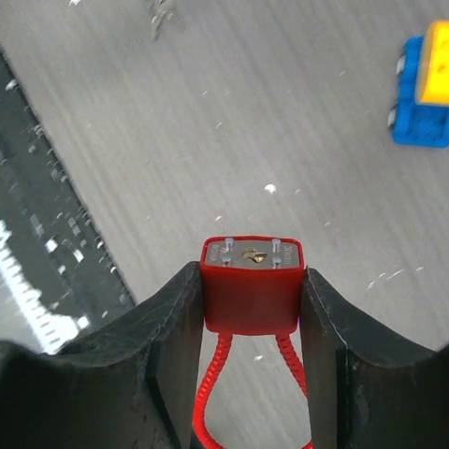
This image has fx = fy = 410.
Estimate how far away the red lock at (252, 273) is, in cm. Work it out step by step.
True size ≈ 3.4 cm
Endpoints: (252, 236), (252, 335)
Apparent size = 335 − 236 = 99 px
Distance = focal length × true size ÷ apparent size = 410 × 3.4 ÷ 99 = 14.1 cm
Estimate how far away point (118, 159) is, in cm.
43.0
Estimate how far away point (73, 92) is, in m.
0.426
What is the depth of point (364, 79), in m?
0.390
